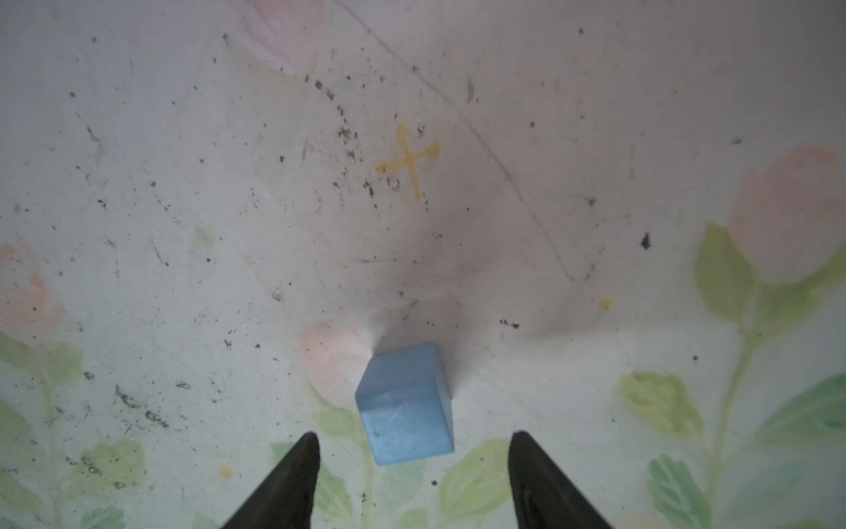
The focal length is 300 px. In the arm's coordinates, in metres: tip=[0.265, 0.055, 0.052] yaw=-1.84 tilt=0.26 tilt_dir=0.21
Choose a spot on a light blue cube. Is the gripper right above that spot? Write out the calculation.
Light blue cube: pixel (406, 402)
Where the gripper would land: (415, 421)
Offset right in the image ≈ -0.004 m
Offset up in the image ≈ 0.007 m
Image right, in the arm's axes = (cos(yaw), sin(yaw)) = (cos(-1.84), sin(-1.84)) = (-0.266, -0.964)
Image up, in the arm's axes = (-sin(yaw), cos(yaw)) = (0.964, -0.266)
Move = offset right * image right + offset up * image up = -0.004 * (-0.266, -0.964) + 0.007 * (0.964, -0.266) = (0.008, 0.002) m
Goal = tip + move = (0.265, 0.055) + (0.008, 0.002) = (0.273, 0.057) m
Length of the move = sqrt(0.008^2 + 0.002^2) = 0.008 m
Lined up (within 0.02 m)? 0.008 < 0.02, so yes
